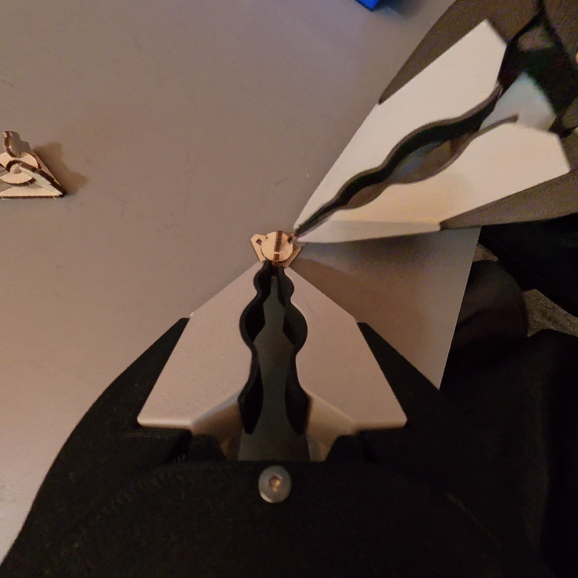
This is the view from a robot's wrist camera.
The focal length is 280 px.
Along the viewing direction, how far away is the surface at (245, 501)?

Somewhere near 4.7 centimeters.

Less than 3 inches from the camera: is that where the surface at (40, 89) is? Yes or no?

No.

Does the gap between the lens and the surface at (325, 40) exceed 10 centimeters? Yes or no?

Yes.

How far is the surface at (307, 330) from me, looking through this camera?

That's 9.2 centimeters.

